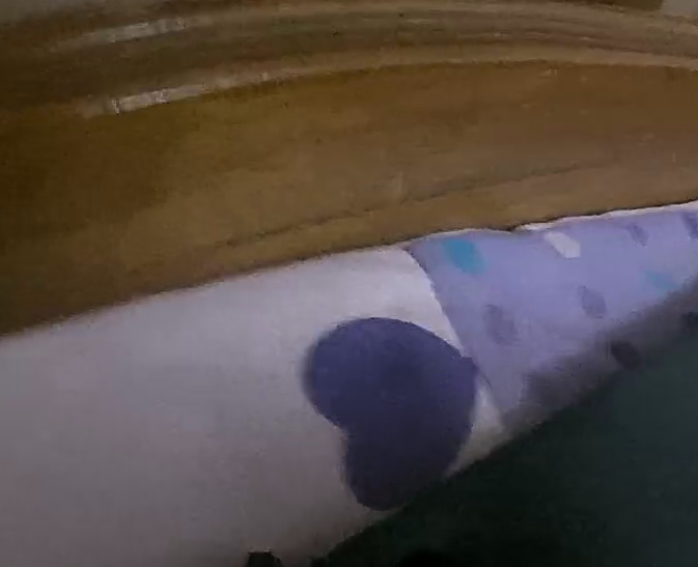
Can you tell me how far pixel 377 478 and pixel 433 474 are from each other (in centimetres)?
1.2

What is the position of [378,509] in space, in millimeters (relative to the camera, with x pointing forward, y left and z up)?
(124, -6, -46)

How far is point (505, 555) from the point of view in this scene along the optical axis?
0.12 meters

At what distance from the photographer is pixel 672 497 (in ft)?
0.42

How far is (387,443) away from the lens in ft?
0.43

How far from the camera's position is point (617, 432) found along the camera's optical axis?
0.14 m

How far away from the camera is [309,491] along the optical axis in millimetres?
123

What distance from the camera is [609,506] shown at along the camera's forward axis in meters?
0.13

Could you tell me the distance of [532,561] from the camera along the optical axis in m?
0.12

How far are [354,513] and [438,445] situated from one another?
0.03 m

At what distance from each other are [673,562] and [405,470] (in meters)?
0.07

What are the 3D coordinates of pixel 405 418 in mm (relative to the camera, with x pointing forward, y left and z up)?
(137, -12, -29)

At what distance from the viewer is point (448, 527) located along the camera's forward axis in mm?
121

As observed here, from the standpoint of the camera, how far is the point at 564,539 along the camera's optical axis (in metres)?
0.12

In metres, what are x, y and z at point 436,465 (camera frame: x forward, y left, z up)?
(0.132, -0.019, -0.039)
